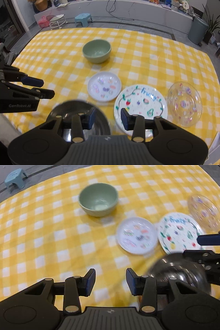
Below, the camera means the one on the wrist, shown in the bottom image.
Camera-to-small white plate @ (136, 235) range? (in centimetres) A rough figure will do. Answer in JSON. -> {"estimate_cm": 32}
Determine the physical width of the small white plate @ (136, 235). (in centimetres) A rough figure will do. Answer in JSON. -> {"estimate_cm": 10}
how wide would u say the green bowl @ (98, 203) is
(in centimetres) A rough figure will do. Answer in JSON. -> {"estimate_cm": 10}
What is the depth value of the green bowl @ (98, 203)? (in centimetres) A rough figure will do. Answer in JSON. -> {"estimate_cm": 35}
